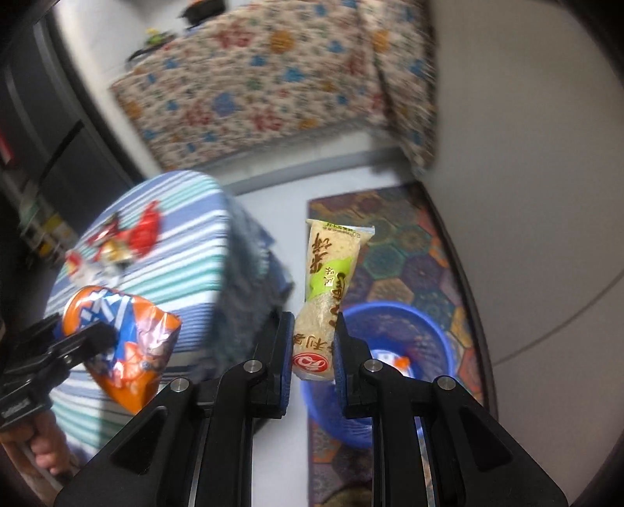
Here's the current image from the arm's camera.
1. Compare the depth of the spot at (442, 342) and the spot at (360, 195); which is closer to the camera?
The spot at (442, 342).
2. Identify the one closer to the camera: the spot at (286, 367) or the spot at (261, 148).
The spot at (286, 367).
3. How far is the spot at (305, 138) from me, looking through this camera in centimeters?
~86.4 cm.
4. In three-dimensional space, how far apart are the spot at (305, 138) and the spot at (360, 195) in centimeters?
~31.7 cm.
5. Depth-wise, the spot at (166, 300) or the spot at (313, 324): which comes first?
The spot at (313, 324).
